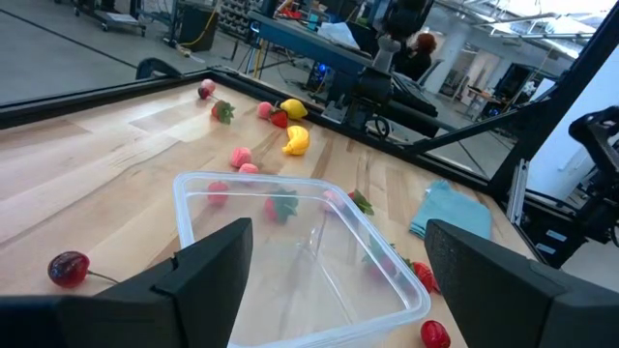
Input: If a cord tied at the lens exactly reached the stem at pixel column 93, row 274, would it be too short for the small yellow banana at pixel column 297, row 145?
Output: Yes
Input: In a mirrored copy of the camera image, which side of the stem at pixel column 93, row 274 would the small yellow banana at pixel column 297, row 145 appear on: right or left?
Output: Left
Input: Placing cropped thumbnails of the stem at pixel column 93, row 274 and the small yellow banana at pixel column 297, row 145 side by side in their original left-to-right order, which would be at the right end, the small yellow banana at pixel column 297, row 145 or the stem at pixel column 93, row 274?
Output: The small yellow banana
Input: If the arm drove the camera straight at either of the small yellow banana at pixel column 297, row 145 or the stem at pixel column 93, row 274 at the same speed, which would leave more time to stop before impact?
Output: The small yellow banana
